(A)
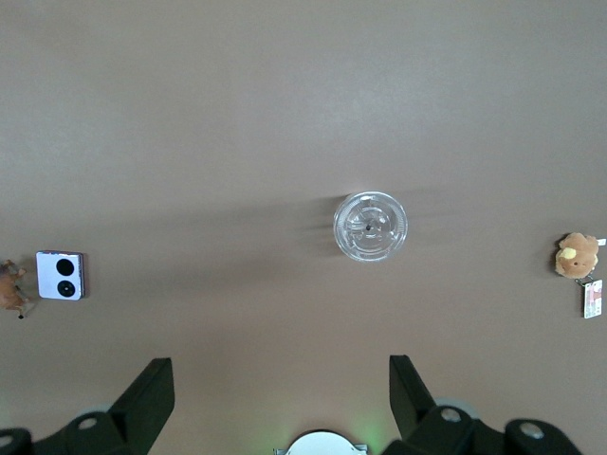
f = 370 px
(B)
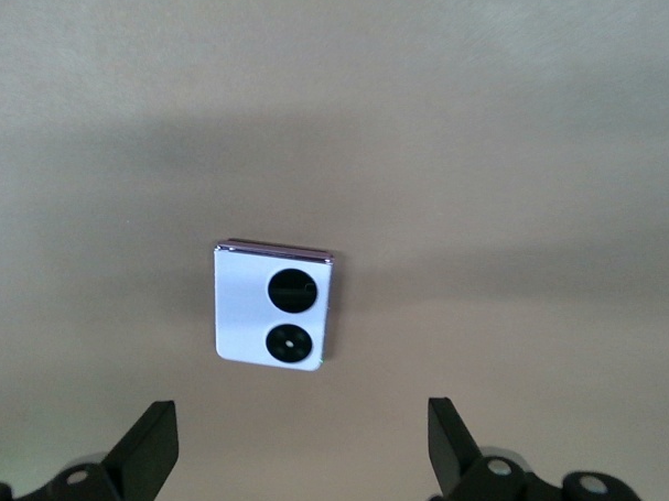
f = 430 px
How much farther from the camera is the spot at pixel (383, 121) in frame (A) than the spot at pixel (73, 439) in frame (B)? 236 millimeters.
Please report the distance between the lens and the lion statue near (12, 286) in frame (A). 644 millimeters.
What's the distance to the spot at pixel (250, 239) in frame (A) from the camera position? 638 millimeters.
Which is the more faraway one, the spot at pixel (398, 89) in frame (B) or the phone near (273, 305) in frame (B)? The phone near (273, 305) in frame (B).
